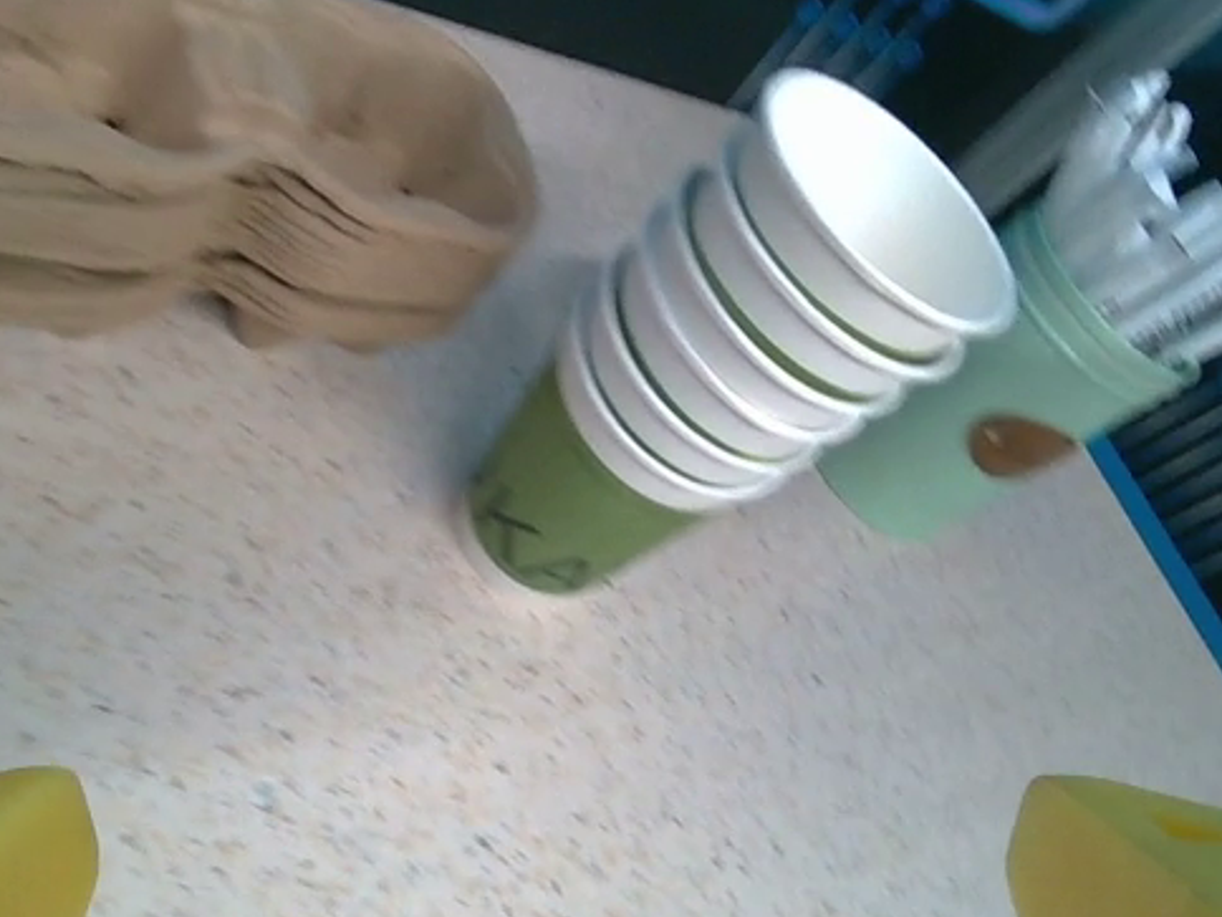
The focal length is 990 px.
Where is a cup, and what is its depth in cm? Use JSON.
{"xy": [857, 208], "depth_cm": 29.8}
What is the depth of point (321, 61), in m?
0.34
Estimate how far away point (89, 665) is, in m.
0.28
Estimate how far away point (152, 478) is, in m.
0.33
